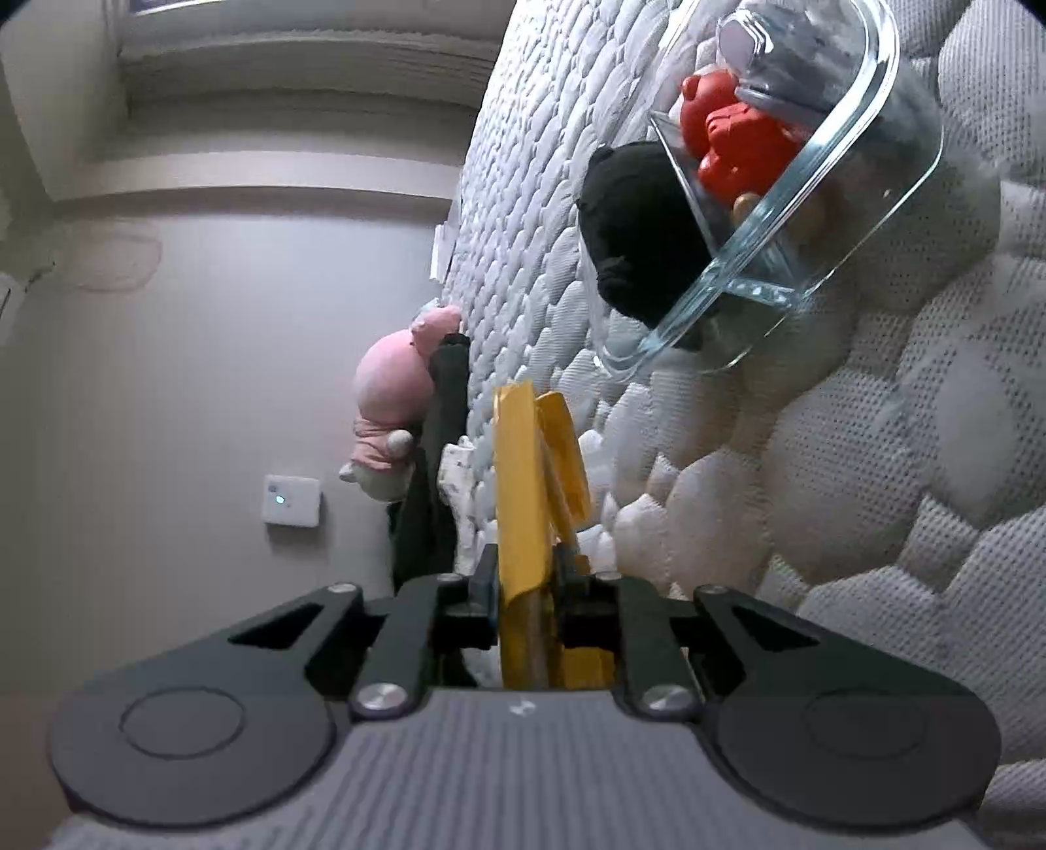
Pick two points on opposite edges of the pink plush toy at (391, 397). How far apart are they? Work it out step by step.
Physical size ≈ 40.6 cm
Edge pixels: (362, 488), (418, 317)
Apparent size = √((418 − 362)² + (488 − 317)²) = 180 px
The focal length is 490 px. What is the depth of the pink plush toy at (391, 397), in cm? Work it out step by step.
Distance from the camera = focal length × physical size / apparent size = 490 × 40.6 / 180 = 110.5 cm
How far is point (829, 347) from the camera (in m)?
0.15
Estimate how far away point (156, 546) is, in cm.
102.2
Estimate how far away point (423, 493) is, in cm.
82.8
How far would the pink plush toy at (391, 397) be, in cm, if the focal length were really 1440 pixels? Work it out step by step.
Distance from the camera = focal length × physical size / apparent size = 1440 × 40.6 / 180 = 324.8 cm
